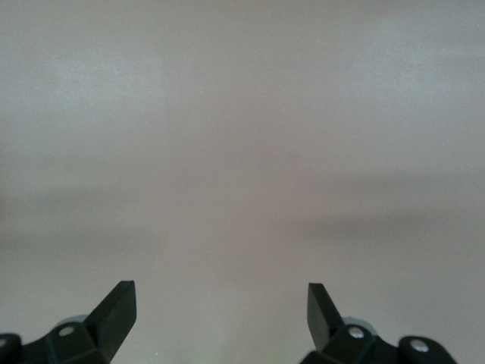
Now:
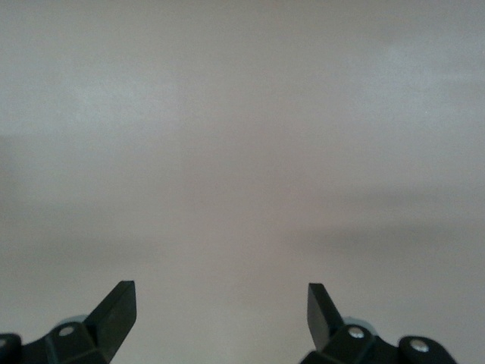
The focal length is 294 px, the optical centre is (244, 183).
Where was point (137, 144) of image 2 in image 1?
[121, 122]
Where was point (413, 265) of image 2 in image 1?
[402, 243]
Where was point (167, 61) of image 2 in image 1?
[151, 33]
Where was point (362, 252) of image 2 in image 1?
[352, 232]
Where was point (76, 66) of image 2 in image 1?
[54, 38]
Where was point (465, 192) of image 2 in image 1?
[456, 171]
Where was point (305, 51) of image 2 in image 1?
[295, 23]
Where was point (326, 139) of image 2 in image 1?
[317, 117]
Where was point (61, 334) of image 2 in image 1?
on the gripper
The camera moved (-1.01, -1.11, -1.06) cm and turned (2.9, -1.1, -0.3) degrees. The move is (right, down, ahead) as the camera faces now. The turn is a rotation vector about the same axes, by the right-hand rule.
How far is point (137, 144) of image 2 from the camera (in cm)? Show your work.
Same point in image 1: (121, 122)
Lens distortion: small
With the camera's turn undone = (121, 122) rotated by (-2.9, 1.1, 0.3) degrees = (129, 137)
Parallax in x = 129 - 137 = -8 px, too small to triangulate
Estimated depth ≈ 51.6 cm
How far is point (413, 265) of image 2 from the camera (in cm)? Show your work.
Same point in image 1: (402, 243)
Lens distortion: small
With the camera's turn undone = (402, 243) rotated by (-2.9, 1.1, 0.3) degrees = (411, 260)
Parallax in y = 260 - 265 = -5 px, too small to triangulate
Estimated depth ≈ 53.1 cm
